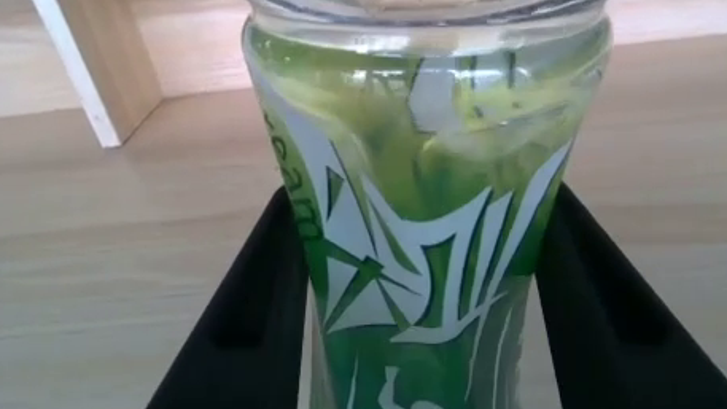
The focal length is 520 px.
What's the camera depth reading for point (726, 303)? I need it in centimetres. Tell me briefly.
From where the picture was taken, point (726, 303) is about 21.7 centimetres away.

Out of point (681, 384) and point (627, 77), which is closer in? Tell me briefly.
Measured from the camera, the closer of point (681, 384) and point (627, 77) is point (681, 384).

Guess how far point (213, 171) is from the lens. I need it in centimetres. Tell me briefly.
Measured from the camera, point (213, 171) is 37.1 centimetres away.

Which is the far one, point (8, 93) or point (699, 323)? Tell me briefly.
In this photo, of point (8, 93) and point (699, 323), the more distant one is point (8, 93).

Judge whether point (252, 266) lies more than 4.2 centimetres away from the camera. Write 1 for yes and 0 for no.
1

Please give distance of point (627, 77) from point (8, 93). I need it in centimetres. Tell me briefly.
The actual distance between point (627, 77) and point (8, 93) is close to 57.5 centimetres.

